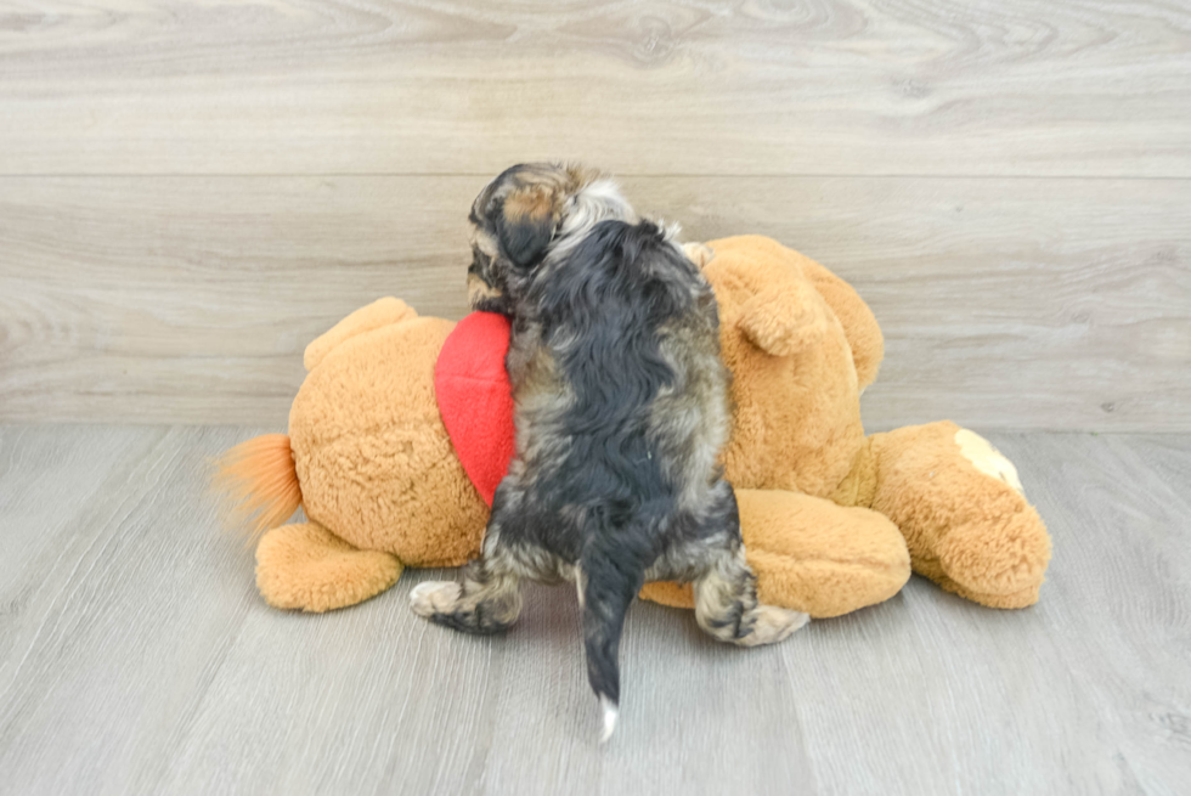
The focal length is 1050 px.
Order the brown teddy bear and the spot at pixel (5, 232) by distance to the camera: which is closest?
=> The brown teddy bear
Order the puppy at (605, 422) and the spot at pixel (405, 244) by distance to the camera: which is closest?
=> The puppy at (605, 422)
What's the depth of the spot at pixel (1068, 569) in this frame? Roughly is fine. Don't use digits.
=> Sixty-nine centimetres
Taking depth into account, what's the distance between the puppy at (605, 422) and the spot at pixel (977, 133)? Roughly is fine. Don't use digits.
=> Thirty-seven centimetres
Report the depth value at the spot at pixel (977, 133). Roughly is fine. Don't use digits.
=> Seventy-four centimetres
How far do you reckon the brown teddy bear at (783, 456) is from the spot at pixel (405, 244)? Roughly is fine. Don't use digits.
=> Thirty-two centimetres
